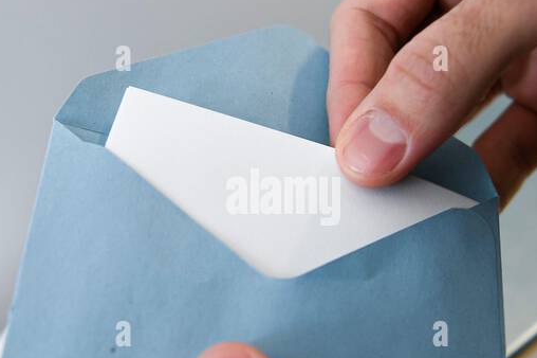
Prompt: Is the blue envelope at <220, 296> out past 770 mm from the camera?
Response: no

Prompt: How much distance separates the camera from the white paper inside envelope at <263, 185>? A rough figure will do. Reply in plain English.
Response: The depth is 391 mm.

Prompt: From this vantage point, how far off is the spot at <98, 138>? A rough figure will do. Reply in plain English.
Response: Roughly 391 mm.

